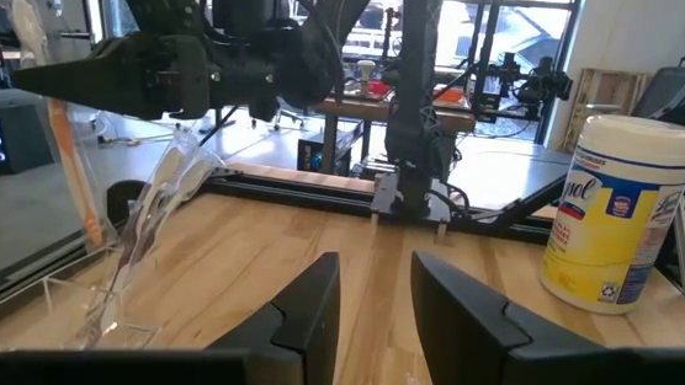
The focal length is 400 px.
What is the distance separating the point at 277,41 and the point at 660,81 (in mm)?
3305

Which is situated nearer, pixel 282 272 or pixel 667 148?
pixel 667 148

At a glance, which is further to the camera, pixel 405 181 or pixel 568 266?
pixel 405 181

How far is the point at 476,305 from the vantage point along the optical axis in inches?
2.84

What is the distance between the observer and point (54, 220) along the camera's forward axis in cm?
231.4

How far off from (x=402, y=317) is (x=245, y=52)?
1.010ft

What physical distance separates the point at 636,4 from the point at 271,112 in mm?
4412

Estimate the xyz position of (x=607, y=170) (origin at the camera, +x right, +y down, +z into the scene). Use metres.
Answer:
(0.272, -0.023, 0.406)

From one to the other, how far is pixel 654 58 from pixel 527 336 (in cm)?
468.8

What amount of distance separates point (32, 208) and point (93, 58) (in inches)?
108.33

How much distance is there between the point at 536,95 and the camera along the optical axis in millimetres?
1726

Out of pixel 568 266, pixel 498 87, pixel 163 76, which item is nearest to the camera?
pixel 163 76

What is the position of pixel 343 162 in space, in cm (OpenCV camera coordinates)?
(0.4, -19.2, 260.7)

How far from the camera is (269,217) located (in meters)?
0.627

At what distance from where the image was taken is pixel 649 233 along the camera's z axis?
40.7 cm

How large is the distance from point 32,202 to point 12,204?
98mm

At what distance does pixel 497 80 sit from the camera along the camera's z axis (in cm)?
230.4

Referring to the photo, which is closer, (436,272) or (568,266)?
(436,272)

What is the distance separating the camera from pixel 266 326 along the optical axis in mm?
65

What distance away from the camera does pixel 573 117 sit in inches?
153.71

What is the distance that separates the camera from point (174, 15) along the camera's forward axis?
1.024ft

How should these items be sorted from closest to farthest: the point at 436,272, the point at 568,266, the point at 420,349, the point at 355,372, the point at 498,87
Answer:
the point at 436,272
the point at 355,372
the point at 420,349
the point at 568,266
the point at 498,87

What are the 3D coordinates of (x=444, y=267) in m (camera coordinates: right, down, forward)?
(0.024, 0.018, 0.094)
